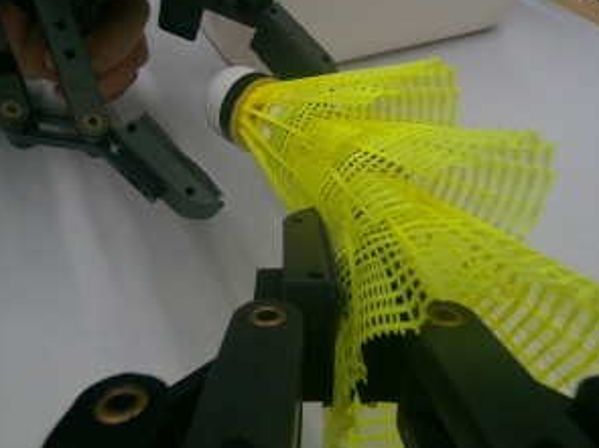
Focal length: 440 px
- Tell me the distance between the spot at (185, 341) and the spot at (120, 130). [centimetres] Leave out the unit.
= 8.4
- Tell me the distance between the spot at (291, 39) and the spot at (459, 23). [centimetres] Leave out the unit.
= 21.2
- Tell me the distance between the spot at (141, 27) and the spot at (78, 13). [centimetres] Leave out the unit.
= 3.6
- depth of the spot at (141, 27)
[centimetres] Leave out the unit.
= 19.0
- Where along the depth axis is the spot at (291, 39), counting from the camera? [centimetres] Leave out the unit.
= 17.1
